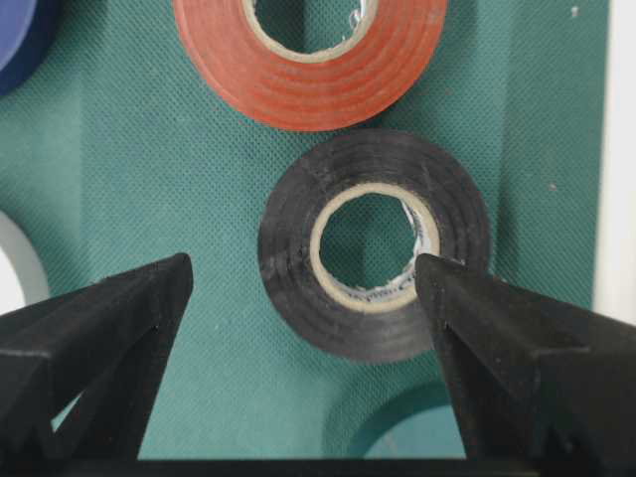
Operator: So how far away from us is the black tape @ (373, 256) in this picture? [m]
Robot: 0.192
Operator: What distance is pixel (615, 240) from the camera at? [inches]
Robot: 6.1
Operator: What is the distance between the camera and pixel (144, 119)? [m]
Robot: 0.185
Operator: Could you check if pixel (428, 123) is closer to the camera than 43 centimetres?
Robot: Yes.
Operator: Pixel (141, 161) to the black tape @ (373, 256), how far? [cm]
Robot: 7.3
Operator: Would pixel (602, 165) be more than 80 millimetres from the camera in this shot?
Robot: Yes.
